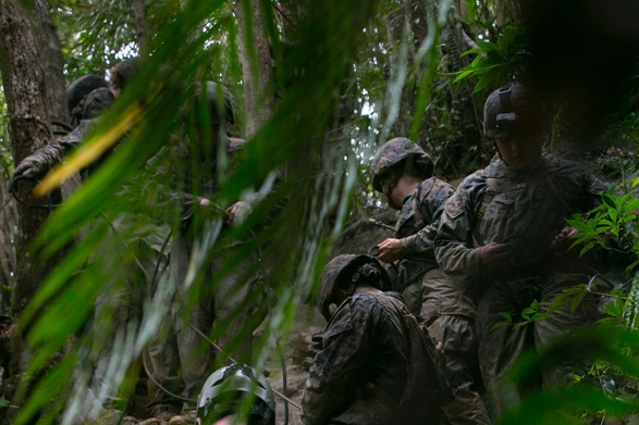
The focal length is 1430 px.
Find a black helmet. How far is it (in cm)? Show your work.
Position in the image: (234, 392)
Endpoints: (201, 390), (273, 402)
Apparent span = √((273 - 201)² + (402 - 390)²) = 73 px
Actual span ≈ 24.3 cm
Depth = focal length · actual span / apparent span = 1430 · 24.3 / 73 = 476.0 cm
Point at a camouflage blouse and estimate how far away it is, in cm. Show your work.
Position in the image: (511, 216)
Endpoints: (437, 257), (589, 175)
Apparent span = √((589 - 437)² + (257 - 175)²) = 173 px
Actual span ≈ 59.3 cm
Depth = focal length · actual span / apparent span = 1430 · 59.3 / 173 = 490.2 cm
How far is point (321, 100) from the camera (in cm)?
463.2
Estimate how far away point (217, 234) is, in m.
4.616
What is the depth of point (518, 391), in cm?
447.9
